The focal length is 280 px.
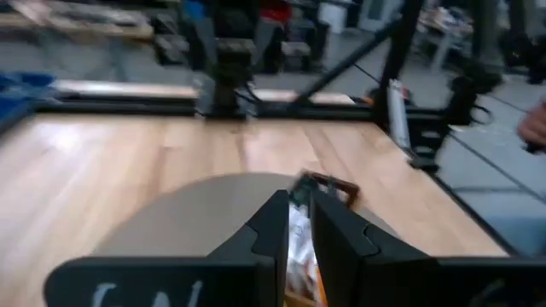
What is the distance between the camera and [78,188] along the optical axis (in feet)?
1.233

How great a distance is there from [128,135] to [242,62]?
30.0 centimetres

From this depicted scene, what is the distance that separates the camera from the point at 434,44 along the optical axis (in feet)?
13.644

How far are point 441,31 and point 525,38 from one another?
4290mm

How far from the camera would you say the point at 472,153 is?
242.8 cm

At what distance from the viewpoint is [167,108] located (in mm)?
578

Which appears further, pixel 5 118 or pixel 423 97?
pixel 423 97

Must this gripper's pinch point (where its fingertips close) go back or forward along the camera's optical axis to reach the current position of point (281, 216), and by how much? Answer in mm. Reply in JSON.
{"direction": "back", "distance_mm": 29}

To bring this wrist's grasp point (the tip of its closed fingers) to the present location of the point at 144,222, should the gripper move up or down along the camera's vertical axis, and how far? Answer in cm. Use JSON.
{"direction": "down", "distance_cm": 6.2}

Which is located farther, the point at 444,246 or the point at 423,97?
the point at 423,97

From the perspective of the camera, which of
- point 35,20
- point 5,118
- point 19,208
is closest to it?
point 19,208

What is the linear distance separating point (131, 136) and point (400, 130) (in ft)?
1.777

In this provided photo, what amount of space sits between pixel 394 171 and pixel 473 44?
0.404 m

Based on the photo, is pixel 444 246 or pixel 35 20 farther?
pixel 35 20

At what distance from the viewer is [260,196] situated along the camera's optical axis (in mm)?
402

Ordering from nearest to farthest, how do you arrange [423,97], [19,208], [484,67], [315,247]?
[315,247] < [19,208] < [484,67] < [423,97]

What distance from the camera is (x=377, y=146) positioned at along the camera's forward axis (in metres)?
0.574

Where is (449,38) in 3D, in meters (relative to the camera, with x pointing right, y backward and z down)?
(2.528, -3.975, -1.706)

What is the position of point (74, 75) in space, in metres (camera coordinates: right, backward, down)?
(-2.001, -2.726, -0.804)

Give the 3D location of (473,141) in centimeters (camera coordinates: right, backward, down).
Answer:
(192.1, -265.8, -14.5)

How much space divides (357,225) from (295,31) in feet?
0.990

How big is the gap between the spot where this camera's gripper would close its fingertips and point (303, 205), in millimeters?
179

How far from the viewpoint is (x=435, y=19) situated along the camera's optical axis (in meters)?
4.101

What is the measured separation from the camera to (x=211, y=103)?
588 mm

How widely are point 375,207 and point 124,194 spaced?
1.174 feet

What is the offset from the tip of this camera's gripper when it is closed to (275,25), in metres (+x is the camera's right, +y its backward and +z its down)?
(-0.010, -0.185, -0.159)

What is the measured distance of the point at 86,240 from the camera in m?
0.308
